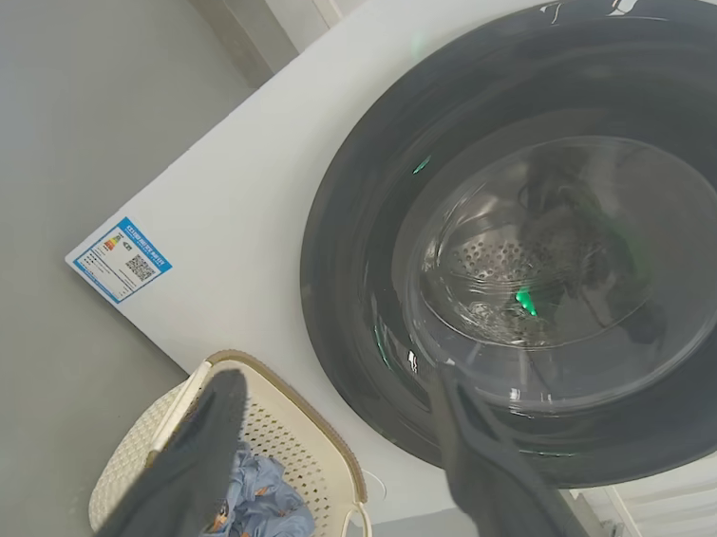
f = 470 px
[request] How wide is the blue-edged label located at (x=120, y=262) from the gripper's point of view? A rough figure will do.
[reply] 7 centimeters
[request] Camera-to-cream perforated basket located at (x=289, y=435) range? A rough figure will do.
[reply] 62 centimeters
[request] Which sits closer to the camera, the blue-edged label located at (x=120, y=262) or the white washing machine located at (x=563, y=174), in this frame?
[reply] the white washing machine
